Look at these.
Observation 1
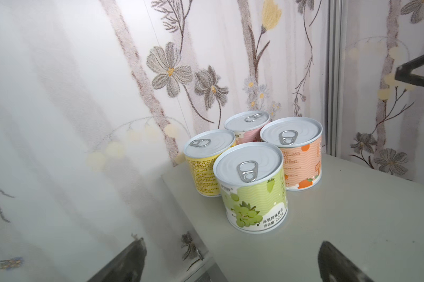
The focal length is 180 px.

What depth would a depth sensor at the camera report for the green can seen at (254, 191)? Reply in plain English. Estimated at 162 millimetres.
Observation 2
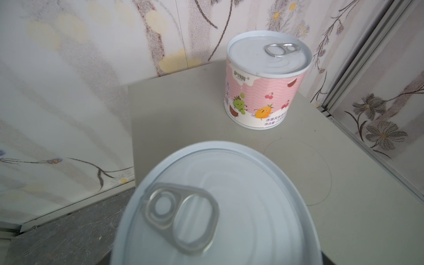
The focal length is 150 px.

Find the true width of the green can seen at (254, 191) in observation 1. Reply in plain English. About 65 millimetres.
